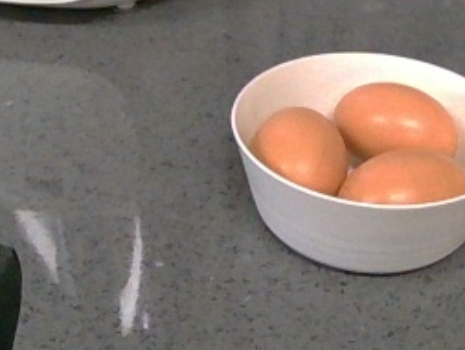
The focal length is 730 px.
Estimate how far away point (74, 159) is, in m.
0.363
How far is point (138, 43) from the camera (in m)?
0.475
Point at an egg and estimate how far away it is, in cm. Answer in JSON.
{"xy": [298, 142], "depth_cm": 30.3}
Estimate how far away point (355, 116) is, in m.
0.334
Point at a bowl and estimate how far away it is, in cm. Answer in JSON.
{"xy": [362, 238], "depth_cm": 27.5}
